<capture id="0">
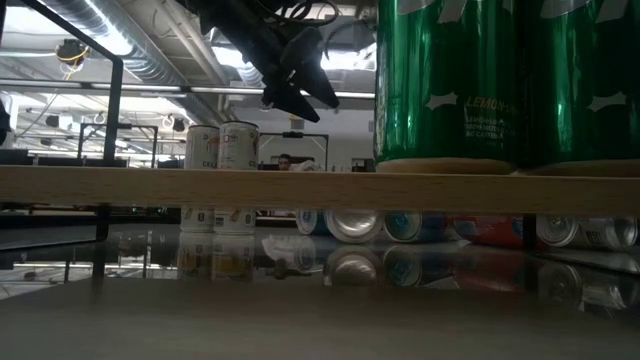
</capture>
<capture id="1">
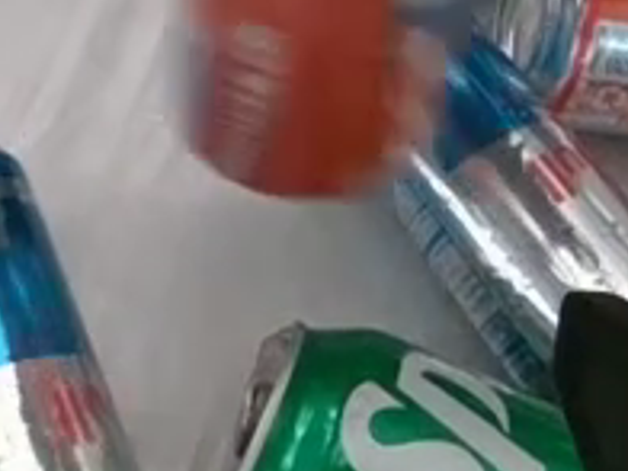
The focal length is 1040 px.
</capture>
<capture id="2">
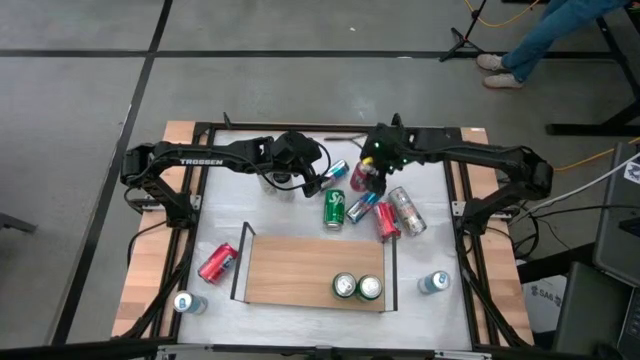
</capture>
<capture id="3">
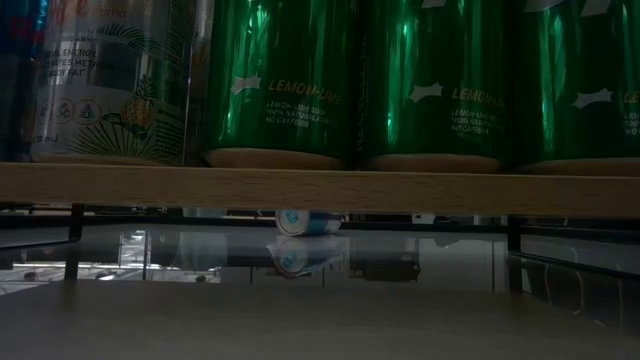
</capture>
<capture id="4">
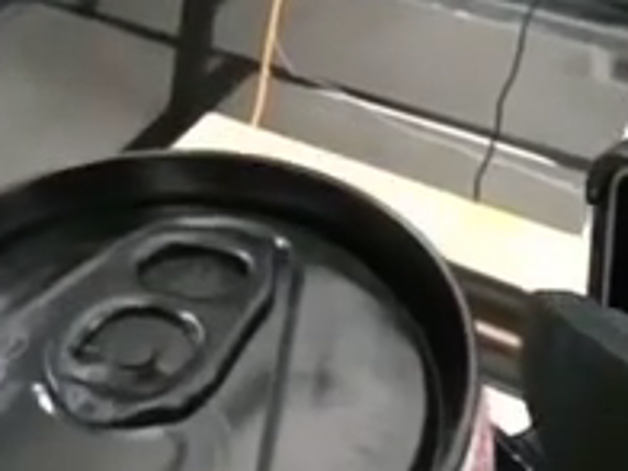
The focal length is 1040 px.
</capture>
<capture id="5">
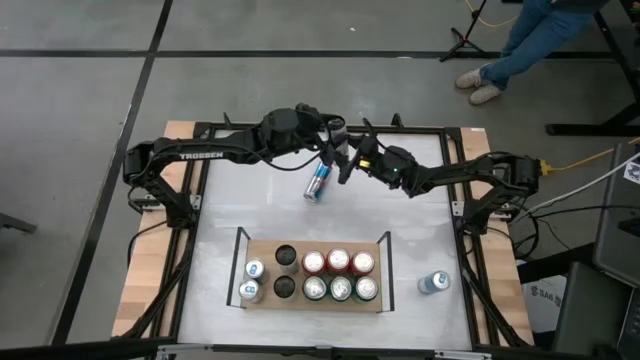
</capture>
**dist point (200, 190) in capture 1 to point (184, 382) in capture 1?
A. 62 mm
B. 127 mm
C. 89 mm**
A.

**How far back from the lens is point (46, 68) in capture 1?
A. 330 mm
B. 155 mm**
A.

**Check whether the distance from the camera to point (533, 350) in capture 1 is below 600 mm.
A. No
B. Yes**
B.

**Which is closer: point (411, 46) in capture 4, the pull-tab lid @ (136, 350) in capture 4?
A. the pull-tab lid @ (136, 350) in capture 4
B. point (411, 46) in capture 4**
A.

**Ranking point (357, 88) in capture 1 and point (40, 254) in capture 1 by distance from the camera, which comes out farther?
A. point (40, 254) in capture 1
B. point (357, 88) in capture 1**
A.

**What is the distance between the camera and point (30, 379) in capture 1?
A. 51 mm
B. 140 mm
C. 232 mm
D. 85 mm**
C.

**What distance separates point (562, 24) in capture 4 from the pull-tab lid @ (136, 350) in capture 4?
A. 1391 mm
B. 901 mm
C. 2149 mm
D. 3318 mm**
D.

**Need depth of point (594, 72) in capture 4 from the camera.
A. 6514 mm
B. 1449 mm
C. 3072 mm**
C.

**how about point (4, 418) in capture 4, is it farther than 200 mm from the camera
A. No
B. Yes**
A.

